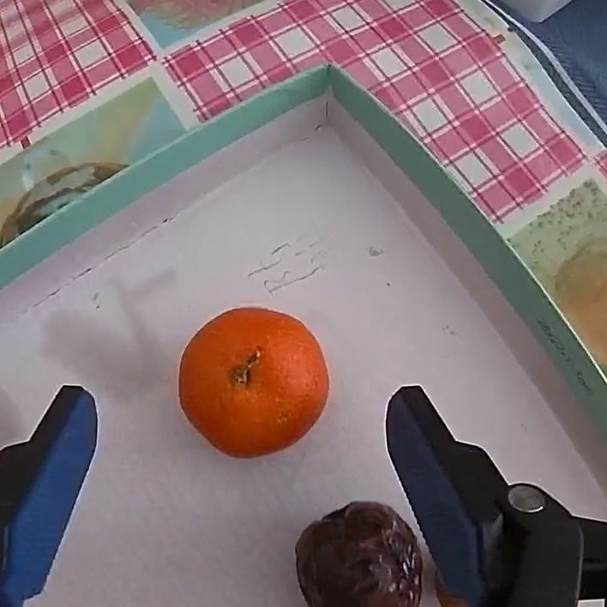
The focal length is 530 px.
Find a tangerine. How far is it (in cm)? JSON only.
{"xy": [253, 381], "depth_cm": 12.1}
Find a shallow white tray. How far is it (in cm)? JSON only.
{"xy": [429, 193], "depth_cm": 15.0}
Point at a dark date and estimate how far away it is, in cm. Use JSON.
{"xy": [360, 591], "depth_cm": 10.2}
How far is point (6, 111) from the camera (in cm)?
19.8
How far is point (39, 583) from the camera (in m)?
0.068
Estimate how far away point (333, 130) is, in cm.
17.7
